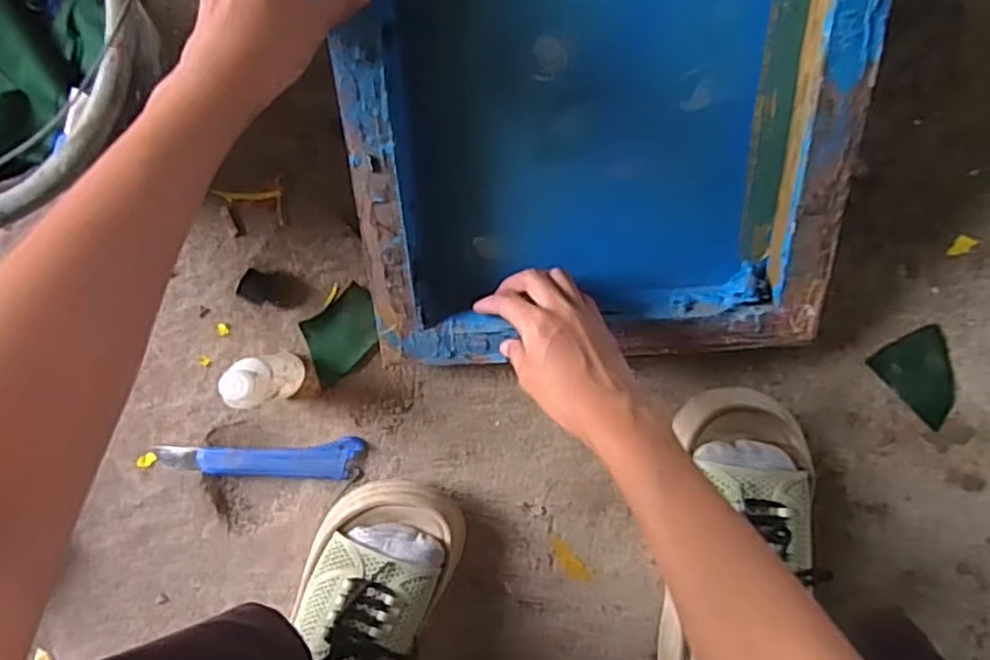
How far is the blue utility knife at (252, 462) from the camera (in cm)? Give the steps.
Edge pixels: (139, 459), (365, 459)
Real size across the line of sight ≈ 17.8 cm
Apparent size = 365 - 139 = 226 px
Focal length ≈ 710 px
Distance = focal length * real size / apparent size = 710 * 17.8 / 226 = 55.9 cm
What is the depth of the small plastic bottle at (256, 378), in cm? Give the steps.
Edge pixels: (217, 390), (306, 370)
Real size across the line of sight ≈ 6.6 cm
Apparent size = sqrt((306 - 217)^2 + (390 - 370)^2) = 91 px
Distance = focal length * real size / apparent size = 710 * 6.6 / 91 = 51.5 cm
